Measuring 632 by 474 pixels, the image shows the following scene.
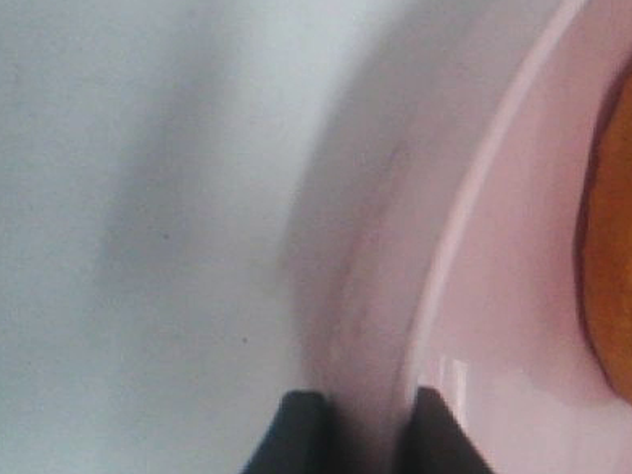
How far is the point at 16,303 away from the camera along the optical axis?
13.1 centimetres

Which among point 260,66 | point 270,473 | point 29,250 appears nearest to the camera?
point 270,473

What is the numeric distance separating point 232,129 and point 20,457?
6.6 cm

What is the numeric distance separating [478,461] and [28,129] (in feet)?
0.28

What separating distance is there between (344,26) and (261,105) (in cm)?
2.5

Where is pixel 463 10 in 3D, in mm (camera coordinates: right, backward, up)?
(33, -179, 51)

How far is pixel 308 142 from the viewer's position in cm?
16.0

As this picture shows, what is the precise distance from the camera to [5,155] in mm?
127

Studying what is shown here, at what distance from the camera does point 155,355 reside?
0.481 feet

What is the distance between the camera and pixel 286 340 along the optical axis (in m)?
0.16

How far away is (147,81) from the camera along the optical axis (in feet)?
0.46

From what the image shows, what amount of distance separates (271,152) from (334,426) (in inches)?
2.32

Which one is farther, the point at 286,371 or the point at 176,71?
the point at 286,371

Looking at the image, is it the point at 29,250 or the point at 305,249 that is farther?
the point at 305,249

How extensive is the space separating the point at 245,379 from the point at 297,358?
1.2cm

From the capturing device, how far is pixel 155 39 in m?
0.14

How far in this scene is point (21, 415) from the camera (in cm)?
13.4

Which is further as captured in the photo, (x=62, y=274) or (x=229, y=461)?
(x=229, y=461)

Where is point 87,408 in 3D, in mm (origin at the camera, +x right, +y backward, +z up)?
(-39, -140, -29)

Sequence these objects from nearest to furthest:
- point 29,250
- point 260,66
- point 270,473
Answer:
point 270,473 < point 29,250 < point 260,66

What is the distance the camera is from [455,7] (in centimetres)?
17.7

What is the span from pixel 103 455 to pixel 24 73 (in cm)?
6.6

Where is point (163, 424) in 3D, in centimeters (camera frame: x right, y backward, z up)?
(-2.8, -14.9, -3.4)
